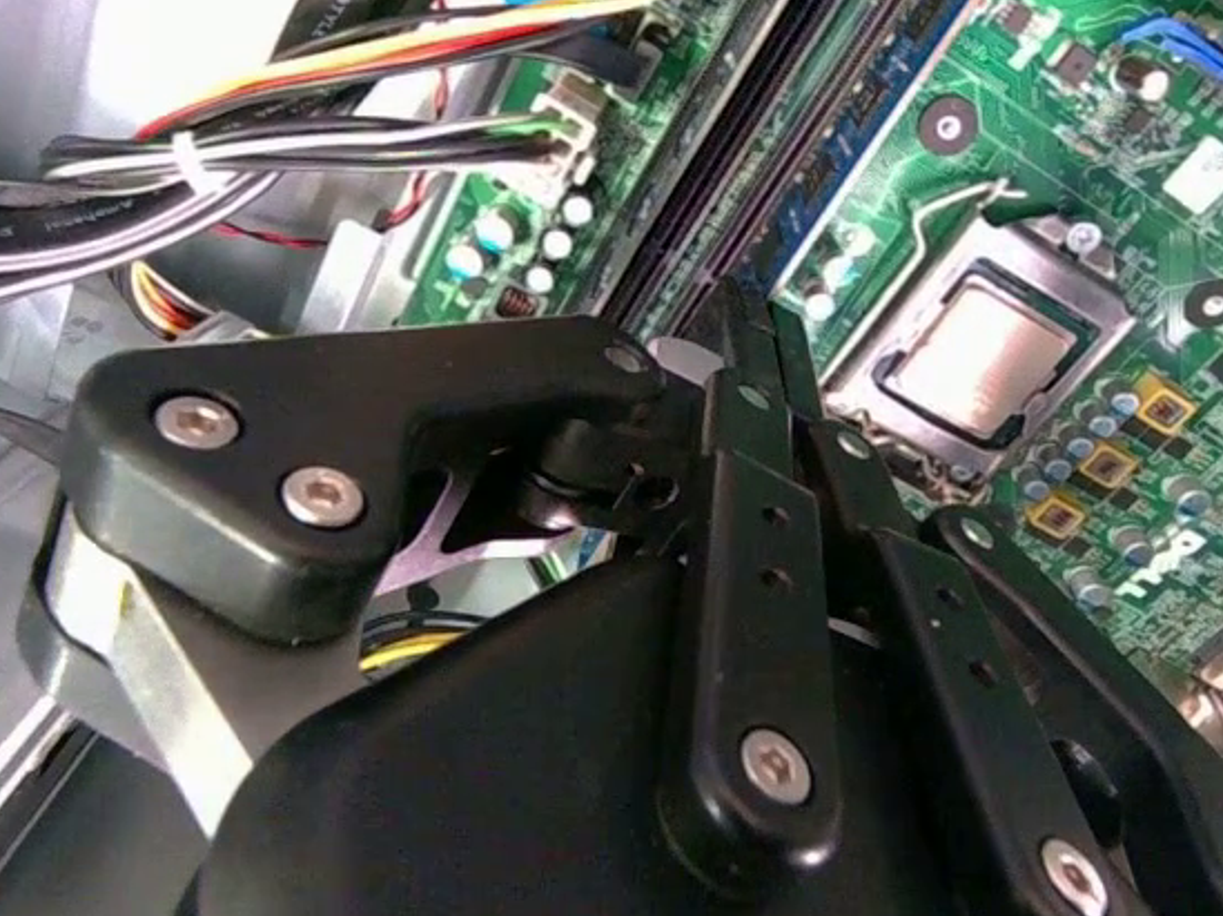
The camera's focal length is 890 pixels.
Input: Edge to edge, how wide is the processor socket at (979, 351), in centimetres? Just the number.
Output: 5.7
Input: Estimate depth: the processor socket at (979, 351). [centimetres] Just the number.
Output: 19.8
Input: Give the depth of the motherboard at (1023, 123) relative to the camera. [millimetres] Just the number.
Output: 178
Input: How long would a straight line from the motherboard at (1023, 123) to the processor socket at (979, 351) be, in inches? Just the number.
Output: 2.0
